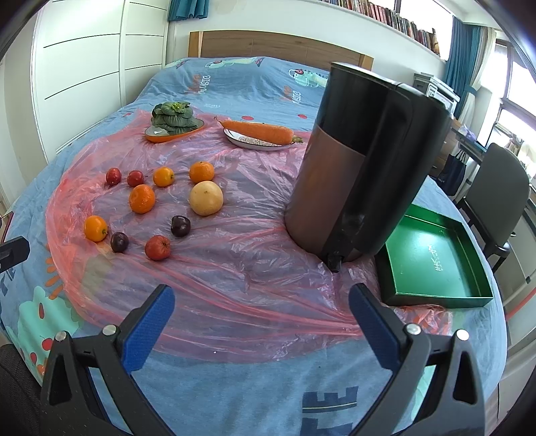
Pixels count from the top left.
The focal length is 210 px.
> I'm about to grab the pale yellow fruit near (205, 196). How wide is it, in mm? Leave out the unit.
50
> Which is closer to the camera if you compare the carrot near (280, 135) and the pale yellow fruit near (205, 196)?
pale yellow fruit
